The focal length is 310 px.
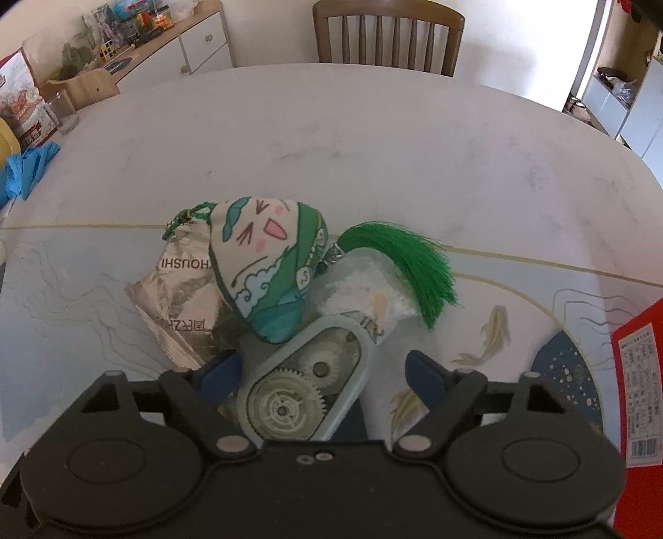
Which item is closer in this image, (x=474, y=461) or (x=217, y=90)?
(x=474, y=461)

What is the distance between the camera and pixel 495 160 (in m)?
0.24

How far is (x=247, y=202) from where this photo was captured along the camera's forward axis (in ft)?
0.46

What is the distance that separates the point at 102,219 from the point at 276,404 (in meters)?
0.25

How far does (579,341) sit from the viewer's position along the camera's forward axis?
0.16m

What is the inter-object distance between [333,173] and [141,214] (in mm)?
173

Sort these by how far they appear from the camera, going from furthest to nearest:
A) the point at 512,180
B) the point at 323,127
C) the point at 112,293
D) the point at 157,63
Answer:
the point at 157,63 > the point at 323,127 > the point at 512,180 > the point at 112,293

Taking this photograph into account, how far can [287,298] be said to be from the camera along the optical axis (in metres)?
0.14

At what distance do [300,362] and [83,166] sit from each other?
1.289 ft

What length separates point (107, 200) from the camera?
25.1cm

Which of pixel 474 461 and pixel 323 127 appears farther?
pixel 323 127

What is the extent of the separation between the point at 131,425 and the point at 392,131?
296mm

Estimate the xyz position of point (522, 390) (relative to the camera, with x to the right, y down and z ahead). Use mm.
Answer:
(55, 30, 70)

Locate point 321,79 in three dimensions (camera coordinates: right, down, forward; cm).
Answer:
(-0.5, -25.4, 32.5)

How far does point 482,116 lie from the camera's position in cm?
28.1

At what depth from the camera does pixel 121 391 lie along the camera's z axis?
6.6 cm

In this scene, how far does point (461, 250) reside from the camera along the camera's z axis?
20.0cm

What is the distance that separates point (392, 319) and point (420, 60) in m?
1.00

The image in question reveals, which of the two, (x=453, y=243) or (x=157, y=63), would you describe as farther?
(x=157, y=63)

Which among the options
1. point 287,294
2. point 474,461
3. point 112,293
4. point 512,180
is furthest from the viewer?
point 512,180

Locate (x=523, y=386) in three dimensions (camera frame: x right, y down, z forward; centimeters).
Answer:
(5.7, 3.0, 7.1)

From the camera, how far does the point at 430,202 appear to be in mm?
221

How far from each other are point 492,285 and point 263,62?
110.6cm
